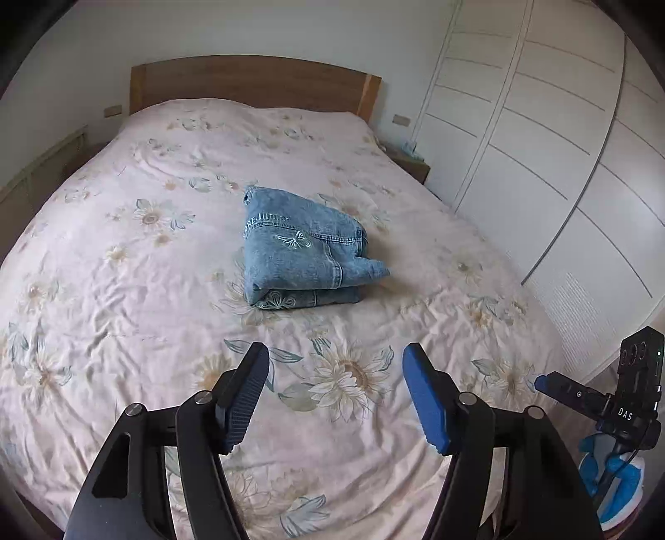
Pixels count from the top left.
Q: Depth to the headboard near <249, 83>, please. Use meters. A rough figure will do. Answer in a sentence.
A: I'd estimate 1.3 m.
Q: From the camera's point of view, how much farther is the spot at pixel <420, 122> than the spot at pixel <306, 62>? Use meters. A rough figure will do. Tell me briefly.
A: by 0.5 m
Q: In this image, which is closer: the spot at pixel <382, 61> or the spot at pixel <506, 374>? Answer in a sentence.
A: It looks like the spot at pixel <506, 374> is nearer.
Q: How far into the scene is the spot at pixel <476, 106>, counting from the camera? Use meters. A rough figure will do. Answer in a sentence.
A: It's about 1.2 m away.
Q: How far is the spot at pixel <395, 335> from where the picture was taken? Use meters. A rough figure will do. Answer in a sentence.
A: It's roughly 0.4 m from the lens.
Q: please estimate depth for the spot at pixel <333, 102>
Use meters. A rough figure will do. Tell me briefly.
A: Close to 1.6 m.
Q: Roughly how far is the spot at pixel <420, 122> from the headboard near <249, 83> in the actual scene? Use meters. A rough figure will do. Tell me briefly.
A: ~1.4 m
